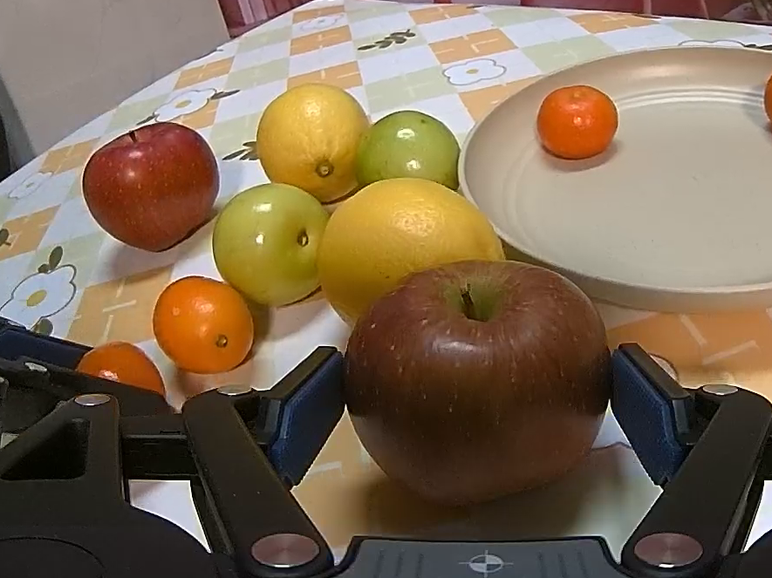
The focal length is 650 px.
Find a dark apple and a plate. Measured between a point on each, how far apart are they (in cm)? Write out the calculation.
Dark apple: at (479, 373), depth ≈ 11.9 cm
Plate: at (692, 269), depth ≈ 22.5 cm
Offset across the image ≈ 7.7 cm
Depth offset = 22.5 − 11.9 = 10.6 cm
Straight-line distance = √(offset across the image² + depth offset²) = √(7.7² + 10.6²) = 13.1 cm
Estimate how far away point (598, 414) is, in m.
0.13
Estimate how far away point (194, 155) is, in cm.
29.4
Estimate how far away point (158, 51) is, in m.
1.16
